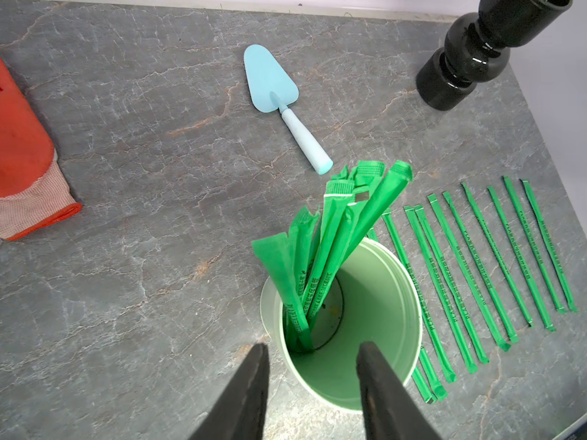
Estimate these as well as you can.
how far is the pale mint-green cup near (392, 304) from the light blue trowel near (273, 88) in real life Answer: 31.3 cm
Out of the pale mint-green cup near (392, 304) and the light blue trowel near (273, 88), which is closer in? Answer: the pale mint-green cup
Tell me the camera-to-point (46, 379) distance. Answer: 25.2 cm
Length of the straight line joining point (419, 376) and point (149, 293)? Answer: 34.5 cm
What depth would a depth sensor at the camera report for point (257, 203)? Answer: 33.1 cm
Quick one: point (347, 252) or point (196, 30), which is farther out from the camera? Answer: point (196, 30)
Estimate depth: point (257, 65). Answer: 35.8 cm
